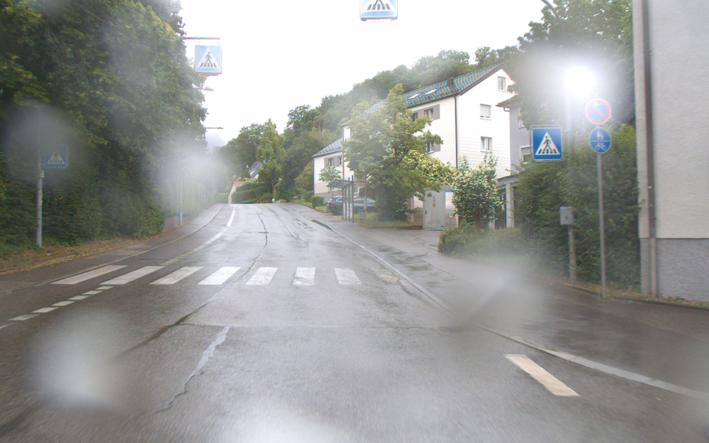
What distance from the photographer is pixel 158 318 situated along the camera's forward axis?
9.22 m

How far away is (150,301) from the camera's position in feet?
36.9

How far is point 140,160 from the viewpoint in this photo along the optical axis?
1001 inches

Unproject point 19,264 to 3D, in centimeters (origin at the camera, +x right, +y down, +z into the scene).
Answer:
(-803, 98, 1553)

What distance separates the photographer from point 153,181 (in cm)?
2980

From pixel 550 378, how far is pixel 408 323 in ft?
10.2

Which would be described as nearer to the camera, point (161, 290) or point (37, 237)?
point (161, 290)

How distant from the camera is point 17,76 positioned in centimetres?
1535

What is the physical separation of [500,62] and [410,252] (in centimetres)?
1019

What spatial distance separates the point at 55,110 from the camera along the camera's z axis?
1821cm

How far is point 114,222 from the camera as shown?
925 inches

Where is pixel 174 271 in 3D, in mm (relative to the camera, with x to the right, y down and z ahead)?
(-4350, 1155, 15711)

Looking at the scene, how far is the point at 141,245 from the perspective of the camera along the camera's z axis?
23.8m

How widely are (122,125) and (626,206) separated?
16228mm

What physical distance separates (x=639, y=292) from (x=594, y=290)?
112 centimetres

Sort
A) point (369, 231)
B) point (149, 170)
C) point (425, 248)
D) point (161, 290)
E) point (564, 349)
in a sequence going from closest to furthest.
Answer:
point (564, 349), point (161, 290), point (425, 248), point (149, 170), point (369, 231)

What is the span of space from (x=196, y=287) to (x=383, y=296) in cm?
374

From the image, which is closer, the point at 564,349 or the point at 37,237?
the point at 564,349

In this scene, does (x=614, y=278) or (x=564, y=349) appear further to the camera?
(x=614, y=278)

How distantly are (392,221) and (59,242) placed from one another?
23.2 metres

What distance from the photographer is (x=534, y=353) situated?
7.25 m

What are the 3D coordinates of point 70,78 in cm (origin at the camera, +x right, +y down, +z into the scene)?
(-684, -329, 1554)

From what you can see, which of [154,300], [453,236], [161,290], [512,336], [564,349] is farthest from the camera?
[453,236]
